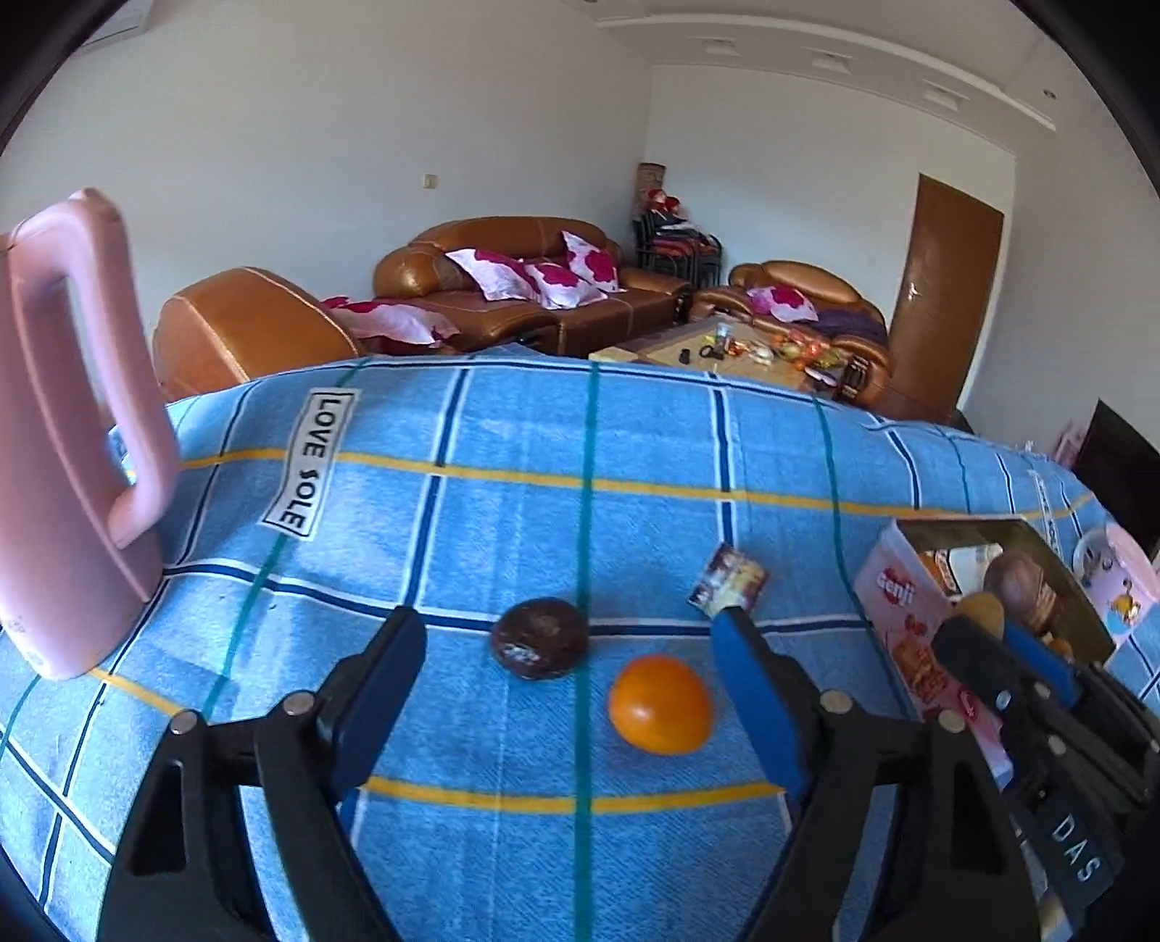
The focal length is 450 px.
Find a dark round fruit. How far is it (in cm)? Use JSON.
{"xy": [539, 638], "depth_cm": 15.5}
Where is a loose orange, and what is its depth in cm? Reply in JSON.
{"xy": [660, 701], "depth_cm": 13.6}
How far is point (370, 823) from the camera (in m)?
0.107
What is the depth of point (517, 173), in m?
2.381
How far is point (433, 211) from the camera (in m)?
2.068
